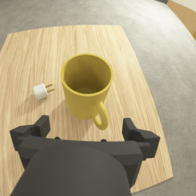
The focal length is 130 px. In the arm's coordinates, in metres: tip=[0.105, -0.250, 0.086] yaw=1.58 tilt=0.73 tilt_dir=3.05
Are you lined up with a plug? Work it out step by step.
Plug: pixel (42, 91)
Going straight down, the gripper lands at: (83, 137)
Offset right in the picture ~ -0.086 m
Offset up in the picture ~ 0.079 m
Picture right, in the arm's axes = (cos(yaw), sin(yaw)) = (cos(1.58), sin(1.58)) = (-0.009, 1.000)
Picture up, in the arm's axes = (-sin(yaw), cos(yaw)) = (-1.000, -0.009)
Move = offset right * picture right + offset up * picture up = -0.086 * (-0.009, 1.000) + 0.079 * (-1.000, -0.009) = (-0.078, -0.087) m
Target = tip + move = (0.105, -0.250) + (-0.078, -0.087) = (0.027, -0.337) m
Distance to move = sqrt((-0.078)**2 + (-0.087)**2) = 0.117 m
Lined up (within 0.02 m)? 0.117 >= 0.02, so no
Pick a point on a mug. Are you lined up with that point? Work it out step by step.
Mug: pixel (87, 81)
Going straight down, the gripper lands at: (83, 137)
Offset right in the picture ~ 0.001 m
Offset up in the picture ~ 0.104 m
Picture right, in the arm's axes = (cos(yaw), sin(yaw)) = (cos(1.58), sin(1.58)) = (-0.009, 1.000)
Picture up, in the arm's axes = (-sin(yaw), cos(yaw)) = (-1.000, -0.009)
Move = offset right * picture right + offset up * picture up = 0.001 * (-0.009, 1.000) + 0.104 * (-1.000, -0.009) = (-0.104, 0.000) m
Target = tip + move = (0.105, -0.250) + (-0.104, 0.000) = (0.001, -0.250) m
Distance to move = sqrt((-0.104)**2 + 0.000**2) = 0.104 m
Lined up (within 0.02 m)? 0.104 >= 0.02, so no
